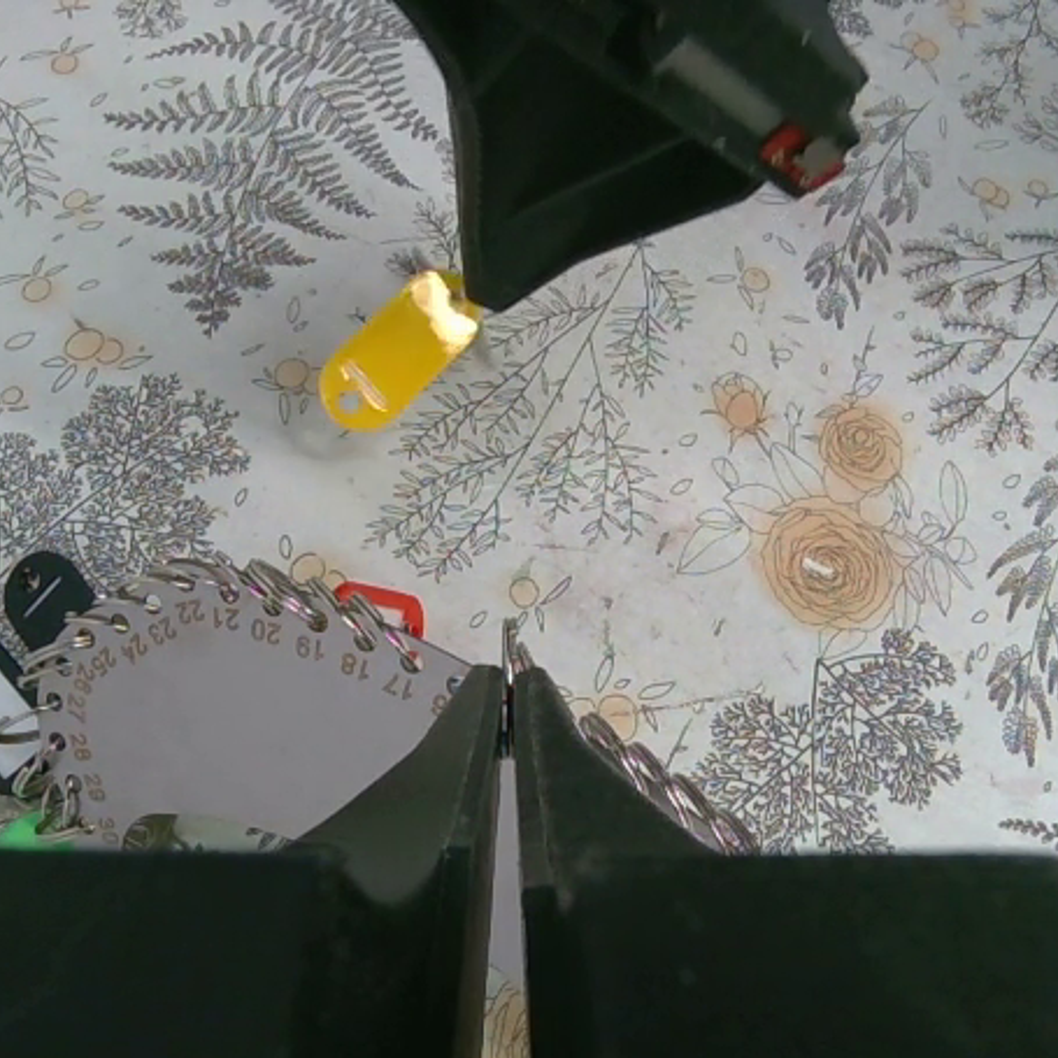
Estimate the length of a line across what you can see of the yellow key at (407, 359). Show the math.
True size ~ 2.0 cm
Endpoints: (369, 321), (428, 381)
Size in the image = sqrt((428 - 369)**2 + (381 - 321)**2) = 84 px
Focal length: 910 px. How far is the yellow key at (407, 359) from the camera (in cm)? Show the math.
Distance from the camera = focal length * true size / size in the image = 910 * 2.0 / 84 = 21.7 cm
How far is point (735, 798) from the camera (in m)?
0.23
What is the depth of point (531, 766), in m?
0.10
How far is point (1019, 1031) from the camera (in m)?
0.03
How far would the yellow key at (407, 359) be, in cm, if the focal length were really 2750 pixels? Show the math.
Distance from the camera = focal length * true size / size in the image = 2750 * 2.0 / 84 = 65.5 cm
